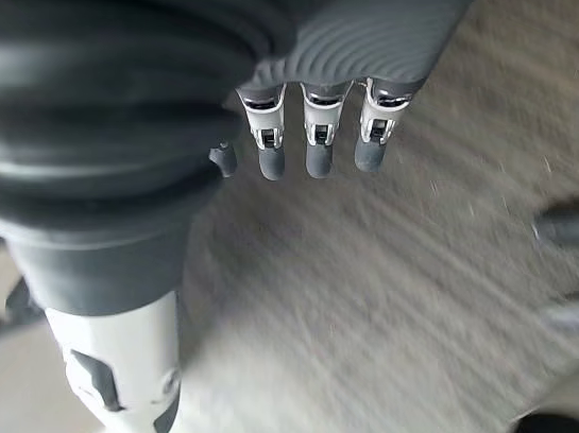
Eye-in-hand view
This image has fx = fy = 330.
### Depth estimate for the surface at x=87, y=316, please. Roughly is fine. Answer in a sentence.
The surface at x=87, y=316 has a depth from the camera of 8 centimetres.

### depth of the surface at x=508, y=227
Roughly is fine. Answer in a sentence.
The surface at x=508, y=227 is at a depth of 60 centimetres.

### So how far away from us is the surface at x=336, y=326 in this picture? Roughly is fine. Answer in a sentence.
The estimated depth of the surface at x=336, y=326 from the camera is 87 centimetres.

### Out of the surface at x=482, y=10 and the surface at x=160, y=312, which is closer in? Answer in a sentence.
Of the surface at x=482, y=10 and the surface at x=160, y=312, nearest the camera position is the surface at x=160, y=312.

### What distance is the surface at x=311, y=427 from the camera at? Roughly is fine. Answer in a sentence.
Seen from the camera, the surface at x=311, y=427 lies at a depth of 102 centimetres.

